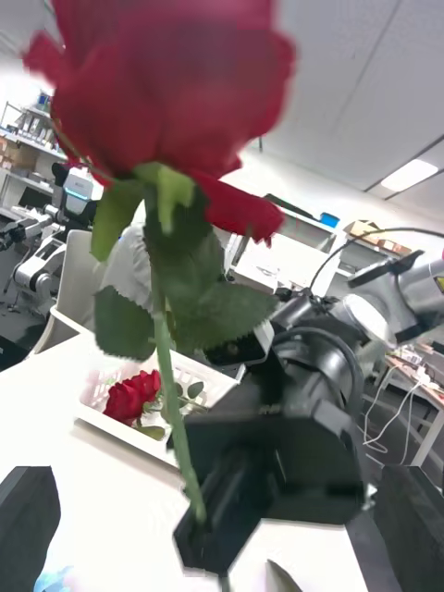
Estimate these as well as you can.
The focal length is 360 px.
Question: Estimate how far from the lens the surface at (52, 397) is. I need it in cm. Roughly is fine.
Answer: 69 centimetres from the camera.

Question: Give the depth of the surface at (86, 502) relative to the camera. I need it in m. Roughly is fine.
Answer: It's about 0.50 metres away.

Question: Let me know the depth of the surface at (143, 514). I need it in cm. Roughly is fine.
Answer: Depth: 52 centimetres.

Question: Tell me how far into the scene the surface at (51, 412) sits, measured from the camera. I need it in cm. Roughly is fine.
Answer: Maybe 65 centimetres.

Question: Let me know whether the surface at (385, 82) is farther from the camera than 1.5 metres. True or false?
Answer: True.

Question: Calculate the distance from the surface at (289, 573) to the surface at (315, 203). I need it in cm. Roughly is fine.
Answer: approx 562 centimetres

